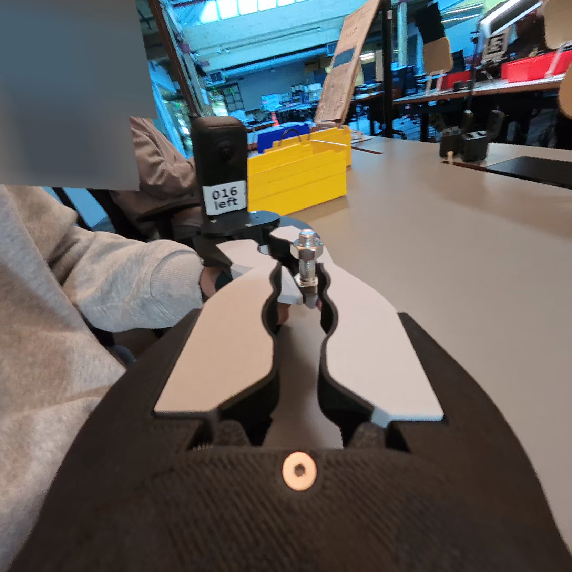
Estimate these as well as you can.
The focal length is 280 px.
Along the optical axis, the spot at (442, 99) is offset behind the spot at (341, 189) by 144.8 centimetres.
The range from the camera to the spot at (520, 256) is 30.4 centimetres.
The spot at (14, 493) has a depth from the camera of 19.4 centimetres.
